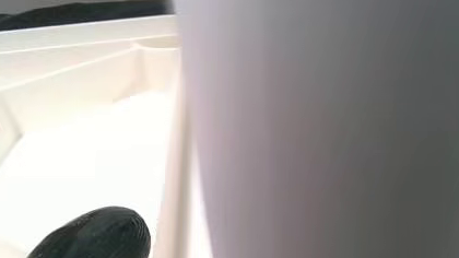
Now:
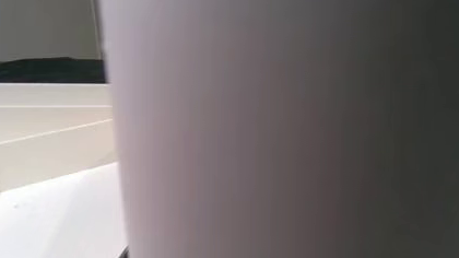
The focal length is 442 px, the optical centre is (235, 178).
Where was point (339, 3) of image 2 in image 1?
out of view
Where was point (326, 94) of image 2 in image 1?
out of view
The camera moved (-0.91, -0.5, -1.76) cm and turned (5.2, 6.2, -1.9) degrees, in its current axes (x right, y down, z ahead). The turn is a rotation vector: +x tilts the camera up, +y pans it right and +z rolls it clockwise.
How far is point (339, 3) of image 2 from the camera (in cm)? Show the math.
Same point in image 1: out of view, so can't triangulate
Depth ≈ 4.2 cm
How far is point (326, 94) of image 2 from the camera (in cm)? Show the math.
Same point in image 1: out of view, so can't triangulate
Depth ≈ 4.5 cm
